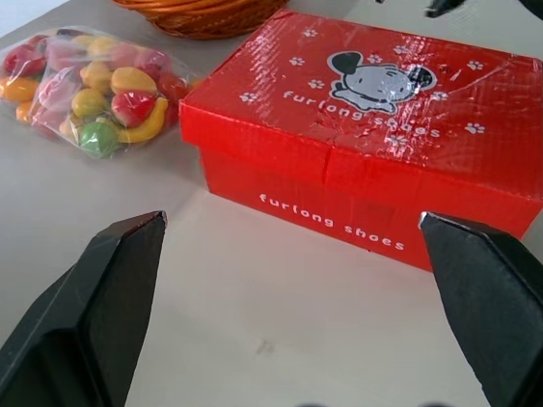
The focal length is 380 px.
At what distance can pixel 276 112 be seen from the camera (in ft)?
0.73

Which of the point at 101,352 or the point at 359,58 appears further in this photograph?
the point at 359,58

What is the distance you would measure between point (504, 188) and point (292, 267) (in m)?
0.13

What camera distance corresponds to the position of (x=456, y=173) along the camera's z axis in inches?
7.28

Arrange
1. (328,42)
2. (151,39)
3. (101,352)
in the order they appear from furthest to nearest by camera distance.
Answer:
(151,39) → (328,42) → (101,352)

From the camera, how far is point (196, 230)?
0.28 metres

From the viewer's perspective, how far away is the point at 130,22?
463 mm

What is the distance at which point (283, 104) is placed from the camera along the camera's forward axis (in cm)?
22.6

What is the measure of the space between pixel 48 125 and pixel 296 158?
0.726 feet

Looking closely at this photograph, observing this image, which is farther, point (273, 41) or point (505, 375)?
point (273, 41)

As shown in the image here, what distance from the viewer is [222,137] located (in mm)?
232

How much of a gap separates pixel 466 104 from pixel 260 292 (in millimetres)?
169

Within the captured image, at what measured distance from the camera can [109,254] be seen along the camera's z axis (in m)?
0.07

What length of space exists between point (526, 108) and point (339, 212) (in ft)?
0.40

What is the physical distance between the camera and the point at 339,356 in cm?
21.8

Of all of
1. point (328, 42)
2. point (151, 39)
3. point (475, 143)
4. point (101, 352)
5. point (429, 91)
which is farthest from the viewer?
point (151, 39)

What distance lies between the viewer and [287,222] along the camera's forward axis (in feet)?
0.92

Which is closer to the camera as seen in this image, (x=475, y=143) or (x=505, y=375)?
(x=505, y=375)

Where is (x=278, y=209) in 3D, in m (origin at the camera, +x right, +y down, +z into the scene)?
(0.005, 0.005, 0.271)

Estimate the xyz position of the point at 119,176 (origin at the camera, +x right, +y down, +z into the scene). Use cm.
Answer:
(-12.7, -2.2, 31.3)

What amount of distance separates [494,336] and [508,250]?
16mm

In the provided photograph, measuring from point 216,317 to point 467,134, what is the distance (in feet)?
0.59

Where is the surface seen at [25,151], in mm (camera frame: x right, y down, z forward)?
(-222, -47, 334)
